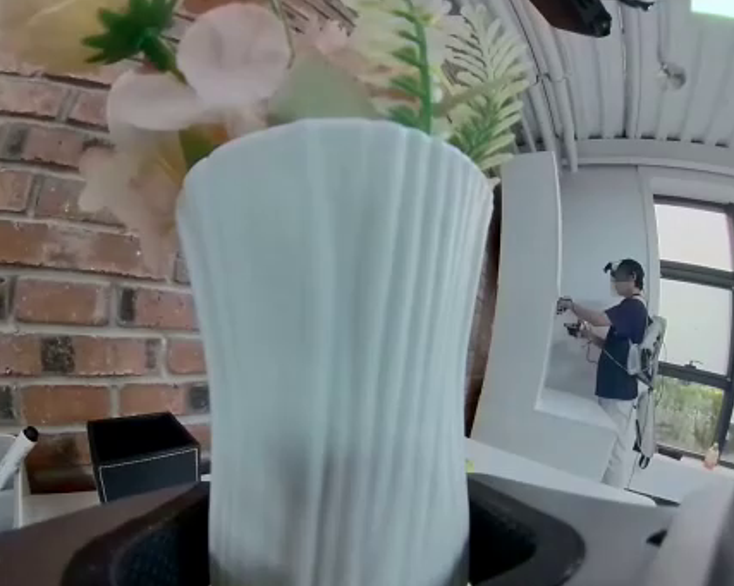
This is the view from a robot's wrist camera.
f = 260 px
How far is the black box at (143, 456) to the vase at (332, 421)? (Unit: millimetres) 196
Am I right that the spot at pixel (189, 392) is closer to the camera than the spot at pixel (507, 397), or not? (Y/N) Y
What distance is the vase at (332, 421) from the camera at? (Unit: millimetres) 48
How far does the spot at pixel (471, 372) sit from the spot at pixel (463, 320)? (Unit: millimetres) 1195
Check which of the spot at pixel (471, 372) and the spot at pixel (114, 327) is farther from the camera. spot at pixel (471, 372)
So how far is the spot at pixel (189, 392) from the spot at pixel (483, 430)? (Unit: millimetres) 1157
